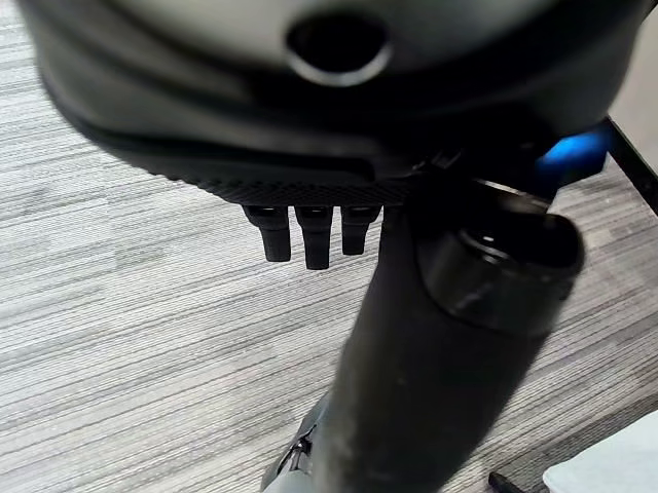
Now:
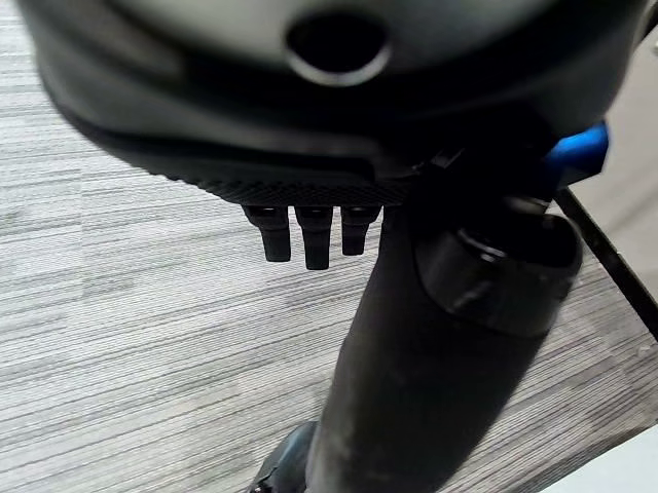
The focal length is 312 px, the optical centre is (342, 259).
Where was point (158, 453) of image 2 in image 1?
[204, 413]
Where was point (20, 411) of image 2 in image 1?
[71, 378]
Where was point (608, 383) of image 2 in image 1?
[655, 338]
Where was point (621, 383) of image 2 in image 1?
out of view
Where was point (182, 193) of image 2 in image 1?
hidden
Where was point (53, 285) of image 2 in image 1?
[88, 258]
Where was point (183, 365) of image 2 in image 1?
[219, 330]
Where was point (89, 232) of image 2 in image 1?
[115, 204]
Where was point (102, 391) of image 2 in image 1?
[145, 357]
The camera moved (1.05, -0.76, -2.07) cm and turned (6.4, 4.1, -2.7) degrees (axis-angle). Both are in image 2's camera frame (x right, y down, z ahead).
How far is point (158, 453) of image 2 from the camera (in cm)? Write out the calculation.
Match in image 1: (204, 413)
Lens distortion: small
Corrected for the turn = (204, 413) rotated by (-6.4, -4.1, 2.7) degrees = (157, 458)
Parallax in y = 458 − 453 = 5 px, too small to triangulate
Estimated depth ≈ 42.4 cm
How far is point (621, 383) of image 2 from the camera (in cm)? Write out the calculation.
Match in image 1: out of view, so can't triangulate
Estimated depth ≈ 63.1 cm
